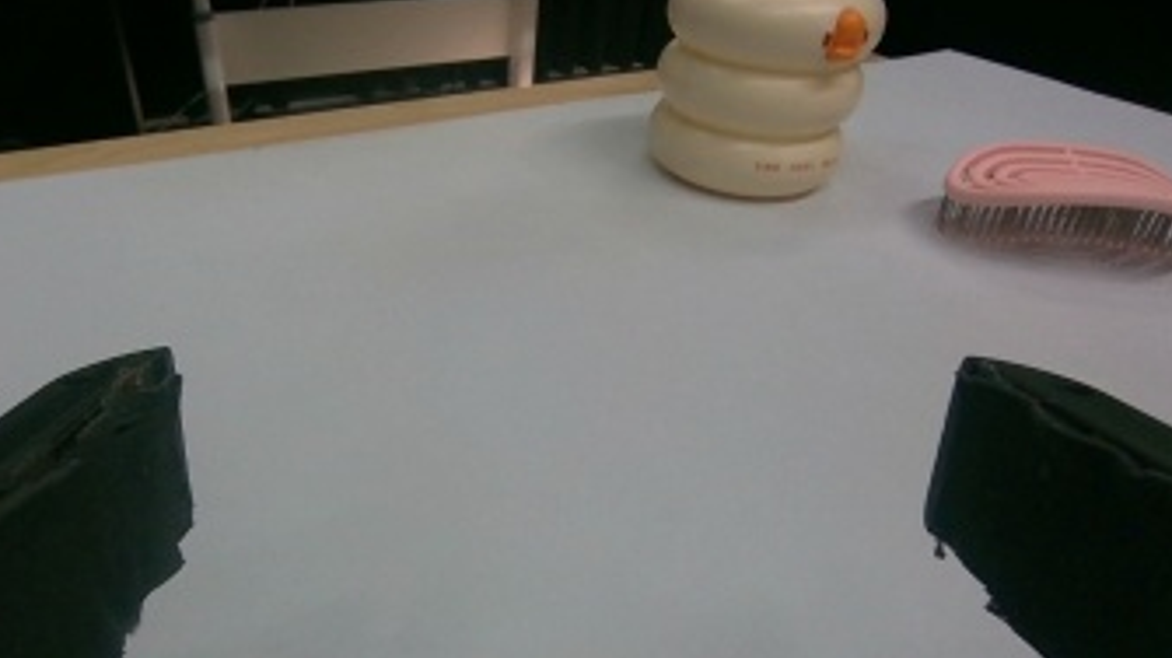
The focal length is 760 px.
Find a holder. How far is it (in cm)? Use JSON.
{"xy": [767, 75], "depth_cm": 35.5}
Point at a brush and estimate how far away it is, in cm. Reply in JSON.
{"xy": [1075, 197], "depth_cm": 34.6}
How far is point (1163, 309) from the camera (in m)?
0.324
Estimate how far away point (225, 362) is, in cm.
27.0
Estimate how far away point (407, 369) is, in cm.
27.1
